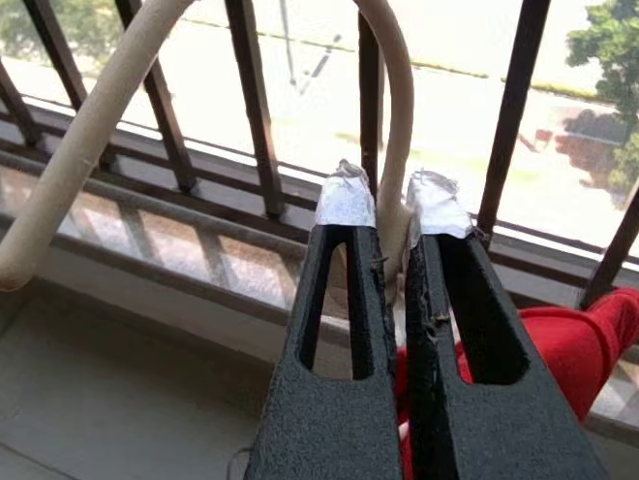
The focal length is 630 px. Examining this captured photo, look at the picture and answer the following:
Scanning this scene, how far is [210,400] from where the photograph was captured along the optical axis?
3.361 feet

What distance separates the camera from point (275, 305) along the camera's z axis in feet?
2.586

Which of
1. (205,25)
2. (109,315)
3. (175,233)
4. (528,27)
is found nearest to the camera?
(528,27)

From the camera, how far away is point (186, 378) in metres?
1.051

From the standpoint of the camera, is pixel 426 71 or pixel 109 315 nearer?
pixel 426 71

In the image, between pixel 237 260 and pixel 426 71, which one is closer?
pixel 426 71

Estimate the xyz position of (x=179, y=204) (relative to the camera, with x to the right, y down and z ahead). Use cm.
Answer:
(-18.8, -4.9, 84.7)

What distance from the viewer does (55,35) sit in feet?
2.364

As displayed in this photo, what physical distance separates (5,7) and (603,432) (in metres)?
0.878

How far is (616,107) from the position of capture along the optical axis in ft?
1.809

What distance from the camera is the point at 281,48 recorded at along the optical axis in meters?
0.633

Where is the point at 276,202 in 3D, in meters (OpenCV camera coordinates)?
(-0.054, -0.048, 0.784)

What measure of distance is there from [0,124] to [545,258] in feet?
2.616

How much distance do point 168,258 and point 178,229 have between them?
4.8cm

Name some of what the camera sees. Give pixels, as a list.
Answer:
- black window railing [534, 54]
- hanger [157, 16]

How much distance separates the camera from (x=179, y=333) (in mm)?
1060

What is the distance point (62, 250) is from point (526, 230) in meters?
0.683

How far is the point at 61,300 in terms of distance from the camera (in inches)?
45.53
